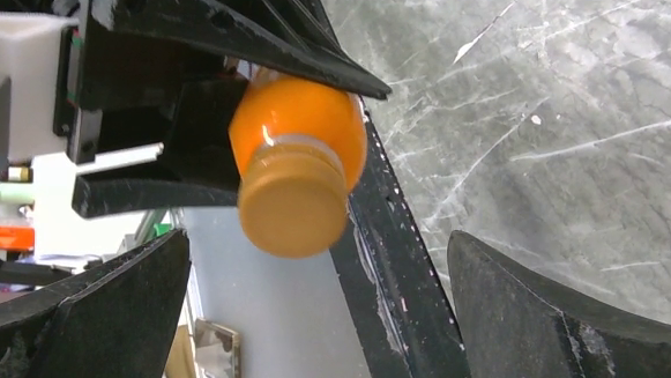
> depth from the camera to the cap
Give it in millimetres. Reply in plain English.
Its depth is about 157 millimeters.
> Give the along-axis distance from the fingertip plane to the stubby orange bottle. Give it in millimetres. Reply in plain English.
The stubby orange bottle: 50 millimeters.
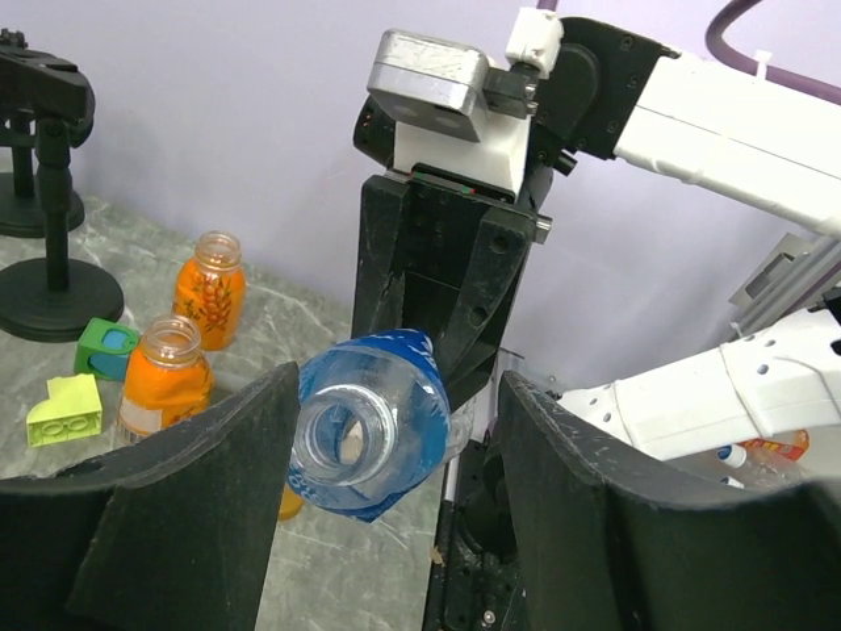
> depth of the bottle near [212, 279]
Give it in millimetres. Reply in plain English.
Its depth is about 472 millimeters.
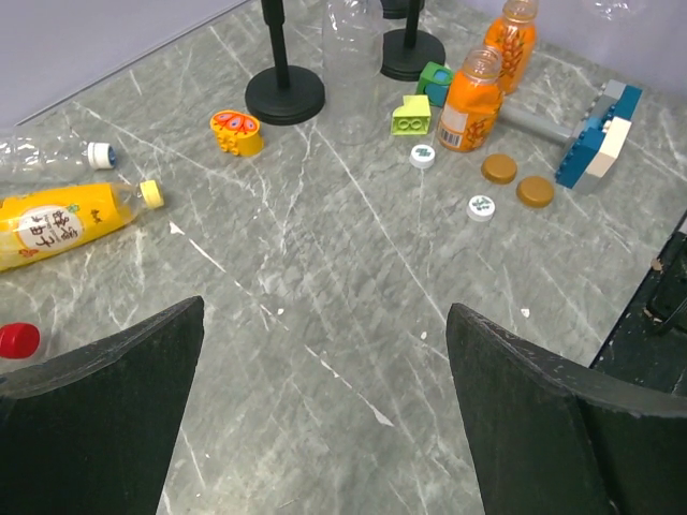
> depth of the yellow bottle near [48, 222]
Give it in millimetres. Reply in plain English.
Its depth is about 413 millimeters.
